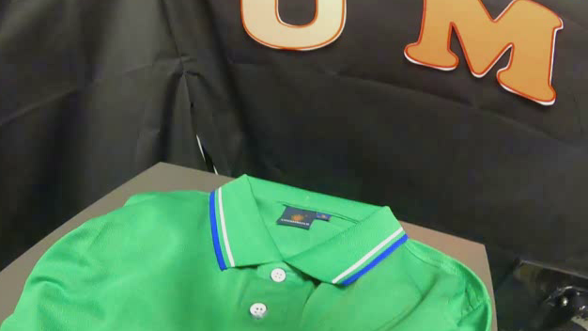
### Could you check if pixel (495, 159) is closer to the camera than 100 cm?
yep

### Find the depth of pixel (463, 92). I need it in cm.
59.7 cm

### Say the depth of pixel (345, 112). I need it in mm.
744 mm

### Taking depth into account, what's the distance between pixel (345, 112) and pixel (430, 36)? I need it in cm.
31.8 cm

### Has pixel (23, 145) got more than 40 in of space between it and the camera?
nope

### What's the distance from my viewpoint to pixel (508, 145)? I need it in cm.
59.6 cm

